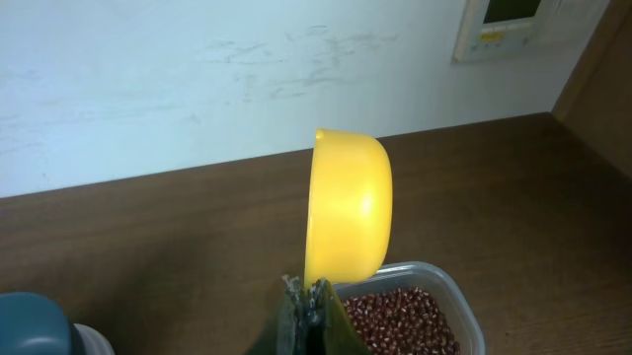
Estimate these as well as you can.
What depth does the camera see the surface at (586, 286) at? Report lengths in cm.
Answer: 38.2 centimeters
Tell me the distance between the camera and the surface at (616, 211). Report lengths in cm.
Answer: 45.5 centimeters
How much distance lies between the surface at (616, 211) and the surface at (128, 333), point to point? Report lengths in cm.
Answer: 66.9 centimeters
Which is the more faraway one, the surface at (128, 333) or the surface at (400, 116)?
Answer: the surface at (400, 116)
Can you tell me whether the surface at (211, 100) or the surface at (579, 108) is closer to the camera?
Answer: the surface at (211, 100)
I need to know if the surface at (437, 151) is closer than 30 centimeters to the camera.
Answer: no
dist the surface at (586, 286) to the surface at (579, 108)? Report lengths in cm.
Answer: 34.7 centimeters
